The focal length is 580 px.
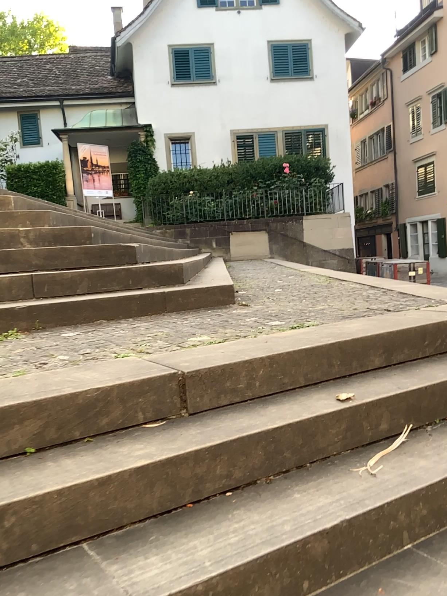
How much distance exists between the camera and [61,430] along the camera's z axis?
1.68 metres

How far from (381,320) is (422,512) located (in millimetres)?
1076

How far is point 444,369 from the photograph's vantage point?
2.27 m

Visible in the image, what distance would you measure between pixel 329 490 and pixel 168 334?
3.85ft

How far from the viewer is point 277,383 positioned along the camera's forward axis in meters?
2.09

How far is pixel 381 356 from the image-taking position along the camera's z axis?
94.0 inches

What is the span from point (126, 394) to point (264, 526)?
61cm

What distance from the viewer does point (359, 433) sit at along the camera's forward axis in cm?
192

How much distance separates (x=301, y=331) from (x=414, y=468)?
31.7 inches

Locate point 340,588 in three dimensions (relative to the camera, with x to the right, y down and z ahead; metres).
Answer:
(0.28, 0.70, 1.39)

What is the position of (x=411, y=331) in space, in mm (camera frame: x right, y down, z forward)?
(806, 146, 2482)

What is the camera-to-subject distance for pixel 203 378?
1.94 metres

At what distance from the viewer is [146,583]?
120cm

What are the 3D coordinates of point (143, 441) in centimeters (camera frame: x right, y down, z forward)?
(-23, 40, 165)

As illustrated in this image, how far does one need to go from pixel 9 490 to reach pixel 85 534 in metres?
0.21

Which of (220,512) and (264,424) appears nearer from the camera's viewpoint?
(220,512)

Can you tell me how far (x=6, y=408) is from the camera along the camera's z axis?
5.27 feet

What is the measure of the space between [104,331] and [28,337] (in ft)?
1.12

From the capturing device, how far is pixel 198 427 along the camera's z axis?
5.73 ft
